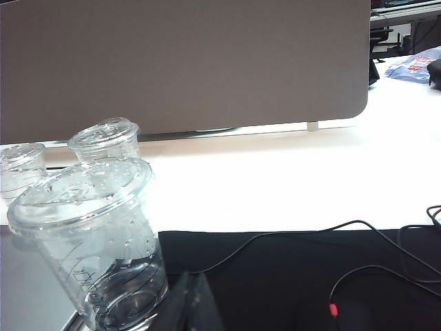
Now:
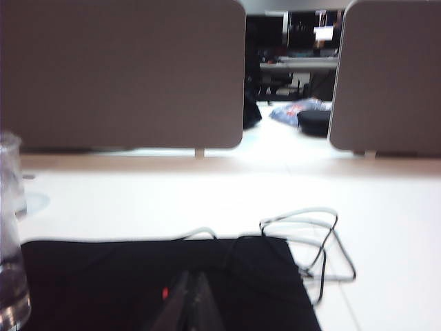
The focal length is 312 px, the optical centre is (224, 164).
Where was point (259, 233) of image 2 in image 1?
[429, 221]
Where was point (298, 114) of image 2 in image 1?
[427, 67]
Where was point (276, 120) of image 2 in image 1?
[396, 77]
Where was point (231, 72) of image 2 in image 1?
[355, 20]
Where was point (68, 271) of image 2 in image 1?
[204, 268]
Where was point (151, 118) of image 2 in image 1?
[258, 91]
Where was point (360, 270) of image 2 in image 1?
out of view
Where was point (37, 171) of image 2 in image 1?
[149, 157]
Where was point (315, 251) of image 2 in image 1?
out of view
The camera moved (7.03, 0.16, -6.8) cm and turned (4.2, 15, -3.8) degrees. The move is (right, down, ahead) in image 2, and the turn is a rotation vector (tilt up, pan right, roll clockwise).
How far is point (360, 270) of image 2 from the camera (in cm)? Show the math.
Same point in image 1: out of view, so can't triangulate
Estimated depth ≈ 37.5 cm
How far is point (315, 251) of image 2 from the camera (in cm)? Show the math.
Same point in image 1: out of view, so can't triangulate
Estimated depth ≈ 40.9 cm
